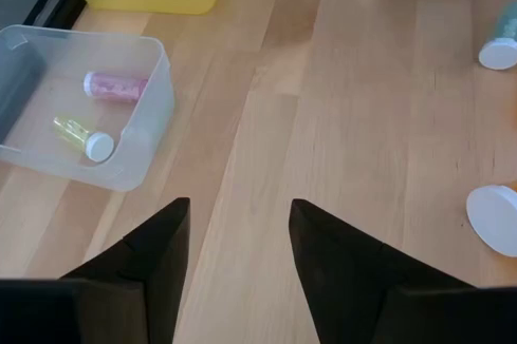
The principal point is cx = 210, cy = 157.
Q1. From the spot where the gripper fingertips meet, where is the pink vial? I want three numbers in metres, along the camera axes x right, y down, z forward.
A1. (-0.110, -0.089, 0.229)

